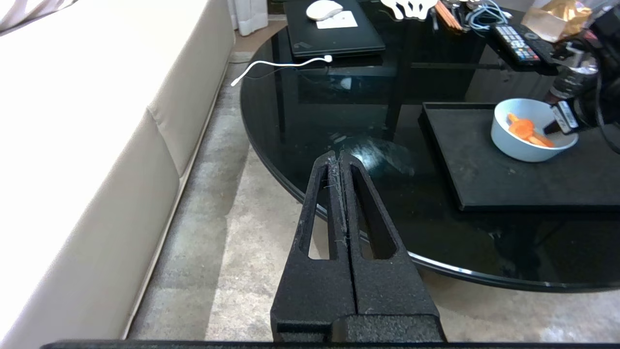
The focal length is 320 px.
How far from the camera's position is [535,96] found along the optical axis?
2.163 ft

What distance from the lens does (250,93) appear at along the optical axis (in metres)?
0.674

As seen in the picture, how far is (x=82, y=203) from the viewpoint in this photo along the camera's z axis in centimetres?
48.9

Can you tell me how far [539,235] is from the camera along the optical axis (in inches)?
17.01

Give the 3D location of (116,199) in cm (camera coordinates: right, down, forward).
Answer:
(-34.7, 3.0, 57.0)

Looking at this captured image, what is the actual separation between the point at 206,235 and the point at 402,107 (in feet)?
2.172

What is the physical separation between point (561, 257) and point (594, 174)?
0.188 meters

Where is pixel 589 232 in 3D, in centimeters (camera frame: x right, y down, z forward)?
(38.7, 6.8, 43.4)

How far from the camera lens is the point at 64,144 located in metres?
0.583

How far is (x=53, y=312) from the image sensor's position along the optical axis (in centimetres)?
43.1

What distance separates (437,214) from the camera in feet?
1.498

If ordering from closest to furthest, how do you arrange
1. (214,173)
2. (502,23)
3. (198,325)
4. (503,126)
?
(503,126) < (198,325) < (502,23) < (214,173)

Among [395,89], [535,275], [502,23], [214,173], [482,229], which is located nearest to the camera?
[535,275]

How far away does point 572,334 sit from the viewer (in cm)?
75.7

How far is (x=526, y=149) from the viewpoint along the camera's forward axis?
0.496 m

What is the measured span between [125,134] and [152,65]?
0.267 metres

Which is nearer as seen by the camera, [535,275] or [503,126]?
[535,275]

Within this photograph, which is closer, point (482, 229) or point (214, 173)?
point (482, 229)

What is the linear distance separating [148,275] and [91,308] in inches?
7.97

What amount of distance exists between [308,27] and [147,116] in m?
0.470

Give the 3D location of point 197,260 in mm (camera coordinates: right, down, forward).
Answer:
(-313, 217, 891)

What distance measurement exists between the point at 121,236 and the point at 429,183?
55.6 cm

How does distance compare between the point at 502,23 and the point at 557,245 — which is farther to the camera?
the point at 502,23
